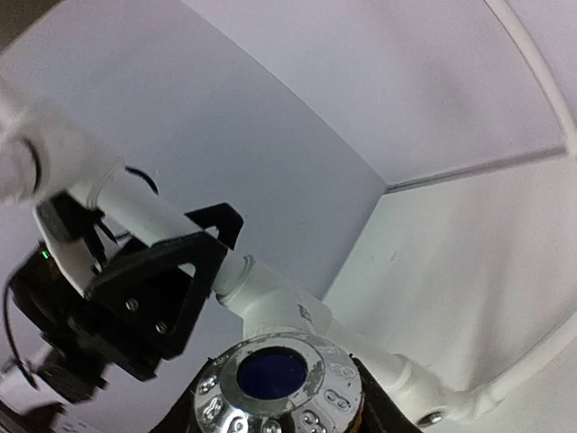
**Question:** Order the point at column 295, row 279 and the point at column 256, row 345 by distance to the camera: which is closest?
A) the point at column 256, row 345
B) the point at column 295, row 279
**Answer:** A

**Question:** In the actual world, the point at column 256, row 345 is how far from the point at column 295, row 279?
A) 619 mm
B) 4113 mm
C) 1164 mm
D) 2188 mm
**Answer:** A

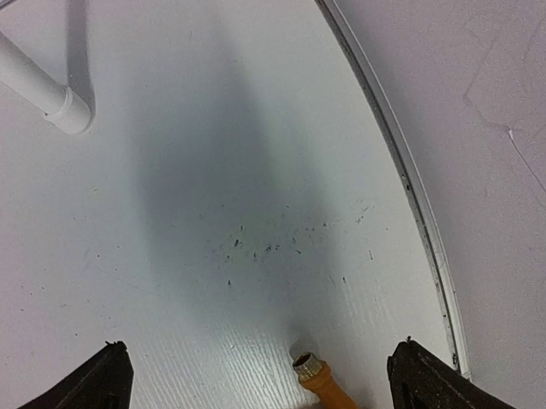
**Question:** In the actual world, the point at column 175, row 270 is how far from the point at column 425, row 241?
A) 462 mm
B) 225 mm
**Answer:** B

